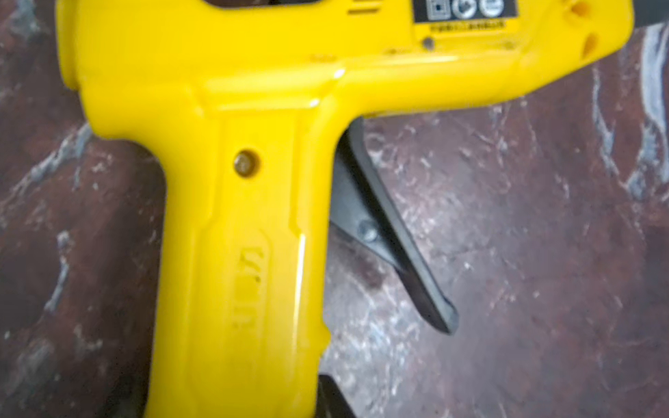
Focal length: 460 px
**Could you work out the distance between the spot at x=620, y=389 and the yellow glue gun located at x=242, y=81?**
119 mm.

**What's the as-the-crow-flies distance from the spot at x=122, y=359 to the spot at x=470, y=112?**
97 mm.

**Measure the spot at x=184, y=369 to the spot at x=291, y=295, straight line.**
21 mm.

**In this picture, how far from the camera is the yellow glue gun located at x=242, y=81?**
73 mm.

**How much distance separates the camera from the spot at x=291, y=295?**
80 mm.

